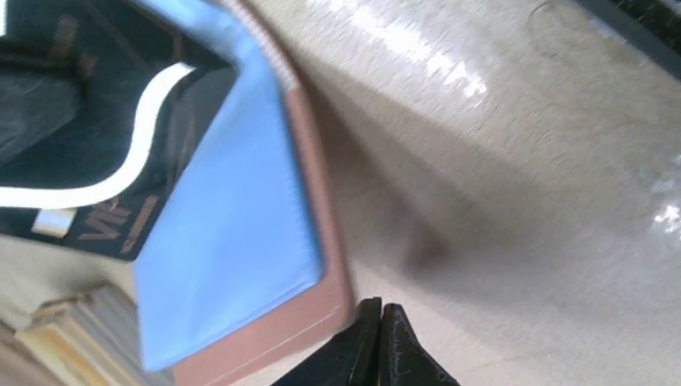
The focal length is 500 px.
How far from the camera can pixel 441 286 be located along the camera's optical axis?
15.0cm

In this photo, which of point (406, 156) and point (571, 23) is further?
point (406, 156)

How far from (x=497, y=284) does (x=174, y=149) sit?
0.335 feet

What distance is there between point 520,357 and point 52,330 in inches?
8.59

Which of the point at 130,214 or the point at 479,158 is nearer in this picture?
the point at 479,158

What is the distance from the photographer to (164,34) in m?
0.136

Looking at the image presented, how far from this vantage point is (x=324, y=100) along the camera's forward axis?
5.29 inches

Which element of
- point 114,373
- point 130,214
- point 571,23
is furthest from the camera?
point 114,373

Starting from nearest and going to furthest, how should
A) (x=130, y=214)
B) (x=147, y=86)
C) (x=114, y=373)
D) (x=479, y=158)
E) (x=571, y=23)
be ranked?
(x=571, y=23)
(x=479, y=158)
(x=147, y=86)
(x=130, y=214)
(x=114, y=373)

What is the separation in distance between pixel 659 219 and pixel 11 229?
0.583ft

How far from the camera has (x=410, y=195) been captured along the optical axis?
13.7cm

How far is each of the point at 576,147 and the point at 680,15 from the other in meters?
0.032

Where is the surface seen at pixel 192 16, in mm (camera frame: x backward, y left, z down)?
(-134, 36, -44)

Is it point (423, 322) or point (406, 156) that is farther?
point (423, 322)

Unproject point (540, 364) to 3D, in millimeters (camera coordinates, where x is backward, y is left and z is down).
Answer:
(-146, -63, 54)

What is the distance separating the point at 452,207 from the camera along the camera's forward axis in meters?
0.132

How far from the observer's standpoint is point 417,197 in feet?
0.445

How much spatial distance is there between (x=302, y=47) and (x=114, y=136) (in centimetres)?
6.1

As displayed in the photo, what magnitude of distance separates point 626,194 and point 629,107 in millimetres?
21

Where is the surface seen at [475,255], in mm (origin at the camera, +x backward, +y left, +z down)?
(-136, -38, 17)

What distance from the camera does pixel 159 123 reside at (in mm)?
149

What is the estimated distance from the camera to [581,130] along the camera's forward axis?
10.3 cm

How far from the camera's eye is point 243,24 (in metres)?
0.133
